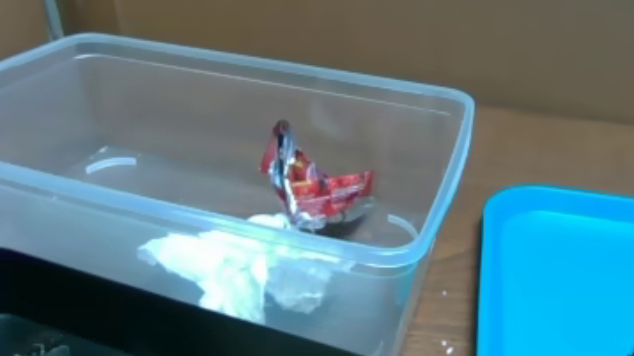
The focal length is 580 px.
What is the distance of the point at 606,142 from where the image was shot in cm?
52.8

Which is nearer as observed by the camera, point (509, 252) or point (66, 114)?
point (509, 252)

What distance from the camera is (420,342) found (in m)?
0.323

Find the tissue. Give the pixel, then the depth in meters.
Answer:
[227, 268], 0.277 meters

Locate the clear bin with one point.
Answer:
(176, 66)

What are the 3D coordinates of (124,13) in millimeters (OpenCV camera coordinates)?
(-235, -203, 717)

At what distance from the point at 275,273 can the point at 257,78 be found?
191 millimetres

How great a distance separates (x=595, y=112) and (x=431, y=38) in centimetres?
18.5

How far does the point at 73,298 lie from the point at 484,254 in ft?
0.800

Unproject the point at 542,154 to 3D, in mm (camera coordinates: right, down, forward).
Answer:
(204, -21, 507)

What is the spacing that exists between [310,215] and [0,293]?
17.5 centimetres

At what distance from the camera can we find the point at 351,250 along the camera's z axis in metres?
0.242

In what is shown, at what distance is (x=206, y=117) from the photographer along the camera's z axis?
44.8 centimetres

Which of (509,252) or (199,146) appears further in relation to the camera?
(199,146)

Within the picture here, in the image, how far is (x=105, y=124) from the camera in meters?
0.482

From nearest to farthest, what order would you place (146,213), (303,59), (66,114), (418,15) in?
(146,213), (66,114), (418,15), (303,59)

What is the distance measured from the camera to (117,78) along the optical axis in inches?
18.04

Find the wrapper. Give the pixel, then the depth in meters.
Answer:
[312,188], 0.336 meters

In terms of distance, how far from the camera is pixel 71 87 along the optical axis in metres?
0.453

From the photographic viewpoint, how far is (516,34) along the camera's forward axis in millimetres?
558
